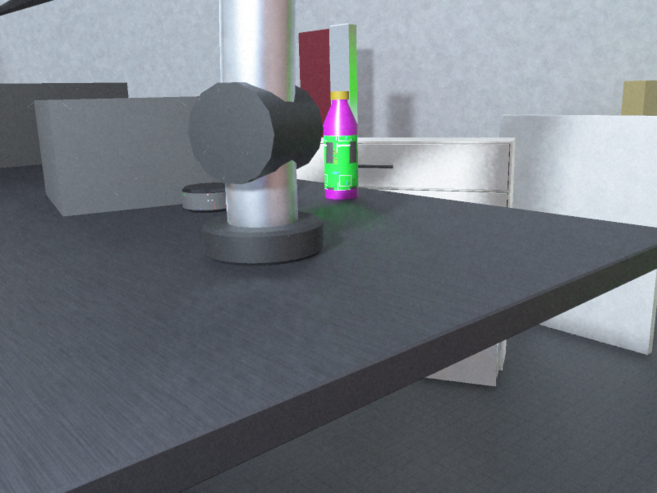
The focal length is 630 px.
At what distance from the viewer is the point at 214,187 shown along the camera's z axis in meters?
0.949

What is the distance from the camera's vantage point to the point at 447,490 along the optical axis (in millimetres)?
1567

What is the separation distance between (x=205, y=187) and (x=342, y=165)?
0.734ft

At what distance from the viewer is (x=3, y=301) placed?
1.792 feet

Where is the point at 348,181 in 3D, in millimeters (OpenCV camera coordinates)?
(33, -105, 1026)

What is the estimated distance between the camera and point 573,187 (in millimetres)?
2424

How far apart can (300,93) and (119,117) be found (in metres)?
0.397

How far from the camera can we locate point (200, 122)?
63.4cm

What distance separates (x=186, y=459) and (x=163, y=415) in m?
0.033

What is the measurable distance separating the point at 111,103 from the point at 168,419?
0.718m

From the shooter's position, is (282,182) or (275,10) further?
(282,182)

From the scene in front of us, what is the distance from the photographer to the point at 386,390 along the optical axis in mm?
420

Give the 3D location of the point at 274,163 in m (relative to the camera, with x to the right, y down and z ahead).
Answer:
(-0.054, -0.083, 0.628)

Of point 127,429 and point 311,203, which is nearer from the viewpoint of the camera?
point 127,429

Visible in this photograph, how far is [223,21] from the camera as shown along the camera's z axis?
2.035 feet

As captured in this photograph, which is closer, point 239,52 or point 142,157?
point 239,52

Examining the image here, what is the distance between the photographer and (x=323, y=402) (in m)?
0.383
